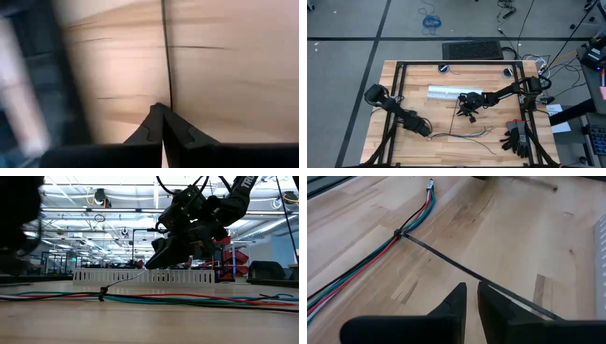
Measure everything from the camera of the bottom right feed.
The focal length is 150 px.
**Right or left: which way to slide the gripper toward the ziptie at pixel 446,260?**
left

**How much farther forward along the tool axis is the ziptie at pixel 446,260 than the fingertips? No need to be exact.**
Around 0.08 m to go.

